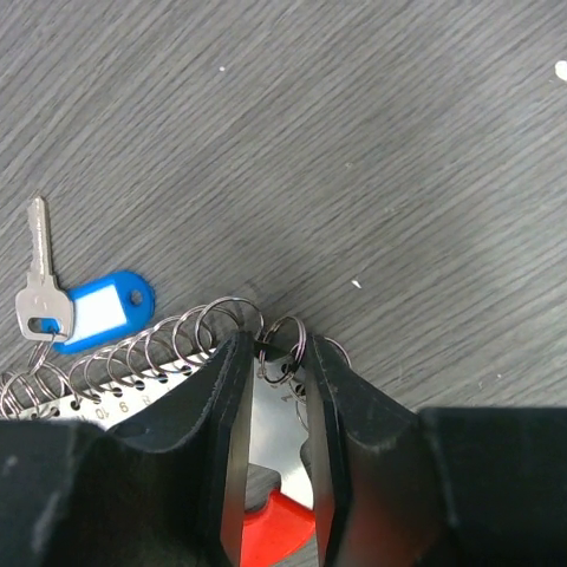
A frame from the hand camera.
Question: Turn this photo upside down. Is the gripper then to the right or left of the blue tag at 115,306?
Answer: left

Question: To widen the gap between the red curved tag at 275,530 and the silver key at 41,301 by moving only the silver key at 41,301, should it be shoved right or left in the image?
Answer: left

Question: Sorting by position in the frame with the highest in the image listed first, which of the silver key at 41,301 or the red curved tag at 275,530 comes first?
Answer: the silver key

